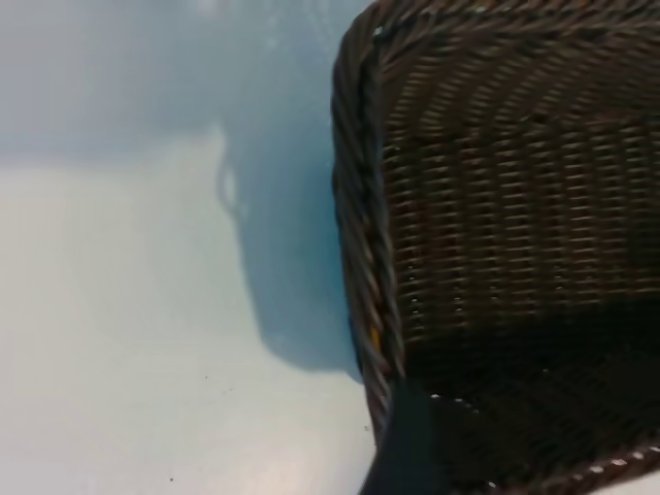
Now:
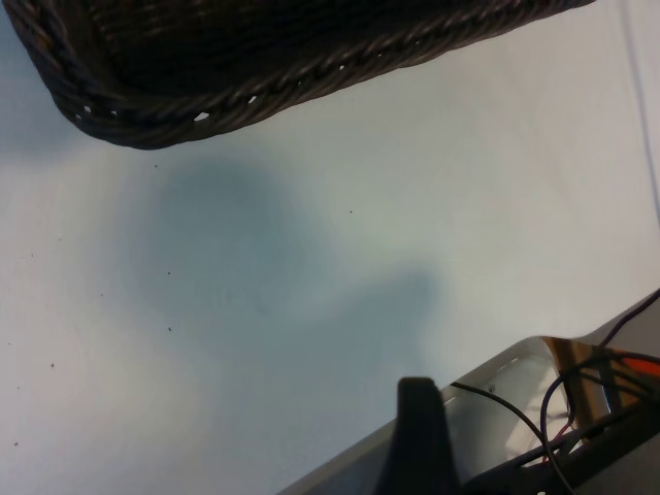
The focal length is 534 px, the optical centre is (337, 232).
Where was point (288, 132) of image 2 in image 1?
hidden
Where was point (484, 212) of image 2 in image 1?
out of view
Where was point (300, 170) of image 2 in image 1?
hidden
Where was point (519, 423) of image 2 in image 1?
out of view
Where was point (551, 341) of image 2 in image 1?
out of view
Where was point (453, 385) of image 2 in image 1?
out of view
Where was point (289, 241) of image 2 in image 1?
out of view
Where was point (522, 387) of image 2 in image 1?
out of view
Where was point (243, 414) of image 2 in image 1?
out of view
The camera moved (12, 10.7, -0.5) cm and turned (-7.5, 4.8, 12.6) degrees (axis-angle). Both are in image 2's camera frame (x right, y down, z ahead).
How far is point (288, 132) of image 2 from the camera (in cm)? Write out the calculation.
Same point in image 1: hidden, so can't triangulate
Estimated depth ~ 31.5 cm
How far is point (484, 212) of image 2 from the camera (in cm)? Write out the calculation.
Same point in image 1: out of view, so can't triangulate
Estimated depth ~ 37.1 cm
